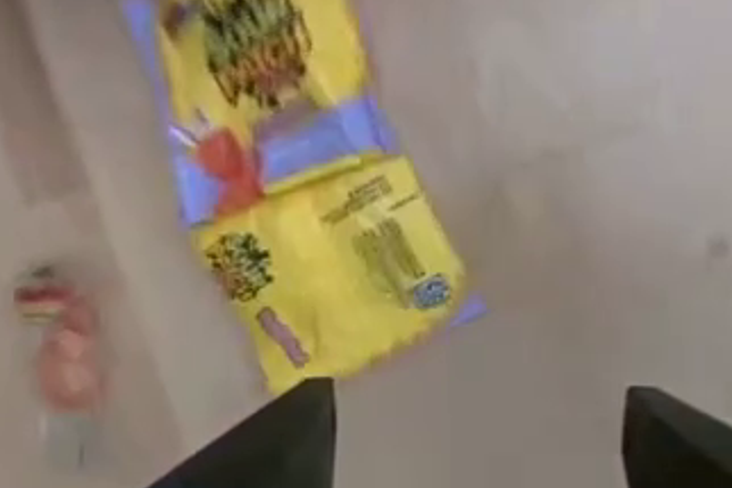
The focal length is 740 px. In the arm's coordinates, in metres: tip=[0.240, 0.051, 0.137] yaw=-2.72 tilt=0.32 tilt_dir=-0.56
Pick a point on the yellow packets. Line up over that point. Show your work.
Yellow packets: pixel (294, 169)
Where the gripper would land: (526, 299)
Offset right in the picture ≈ -0.077 m
Offset up in the picture ≈ 0.043 m
Picture right, in the arm's axes = (cos(yaw), sin(yaw)) = (cos(-2.72), sin(-2.72)) = (-0.912, -0.409)
Picture up, in the arm's axes = (-sin(yaw), cos(yaw)) = (0.409, -0.912)
Move = offset right · picture right + offset up · picture up = -0.077 · (-0.912, -0.409) + 0.043 · (0.409, -0.912) = (0.088, -0.008) m
Goal = tip + move = (0.240, 0.051) + (0.088, -0.008) = (0.328, 0.043) m
Distance to move = √(0.088² + (-0.008)²) = 0.088 m
Lined up to begin with (within 0.02 m)? 0.088 ≥ 0.02, so no
